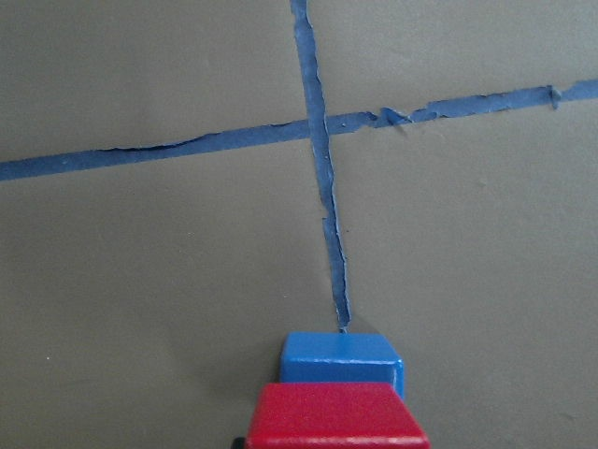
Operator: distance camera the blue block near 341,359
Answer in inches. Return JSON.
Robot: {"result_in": 7.0}
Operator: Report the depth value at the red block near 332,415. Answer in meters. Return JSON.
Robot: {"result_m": 0.138}
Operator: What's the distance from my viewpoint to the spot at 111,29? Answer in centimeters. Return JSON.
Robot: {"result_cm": 23.1}
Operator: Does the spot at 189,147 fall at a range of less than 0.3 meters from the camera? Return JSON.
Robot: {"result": true}
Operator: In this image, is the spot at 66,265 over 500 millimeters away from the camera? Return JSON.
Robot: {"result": false}
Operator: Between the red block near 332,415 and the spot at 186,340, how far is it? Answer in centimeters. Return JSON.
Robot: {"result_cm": 11.0}
